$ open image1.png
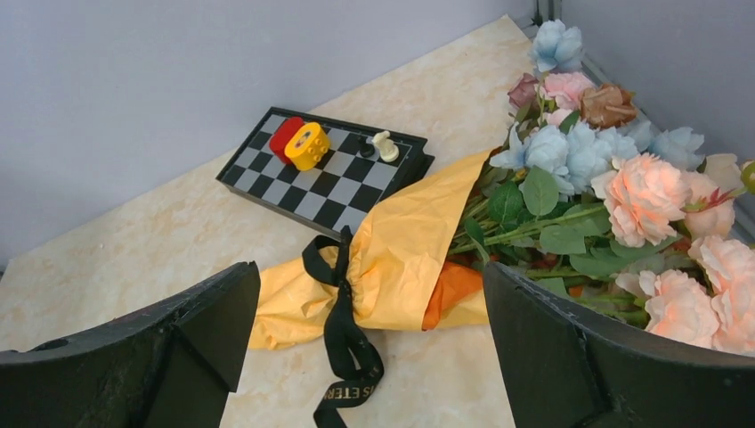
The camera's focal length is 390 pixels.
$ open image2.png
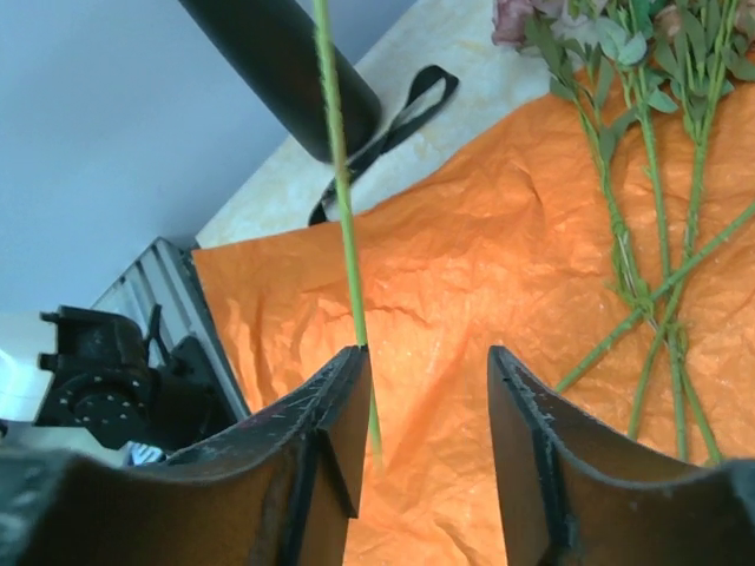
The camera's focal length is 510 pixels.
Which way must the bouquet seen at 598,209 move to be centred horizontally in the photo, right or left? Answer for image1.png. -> Left
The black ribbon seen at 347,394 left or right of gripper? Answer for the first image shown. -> Left
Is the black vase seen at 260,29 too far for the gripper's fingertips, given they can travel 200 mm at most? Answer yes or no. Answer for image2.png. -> Yes
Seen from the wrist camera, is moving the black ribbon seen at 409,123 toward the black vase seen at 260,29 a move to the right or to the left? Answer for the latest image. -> Left
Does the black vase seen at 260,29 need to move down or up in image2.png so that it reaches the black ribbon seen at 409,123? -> Down
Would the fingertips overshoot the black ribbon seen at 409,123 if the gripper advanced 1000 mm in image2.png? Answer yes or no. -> Yes
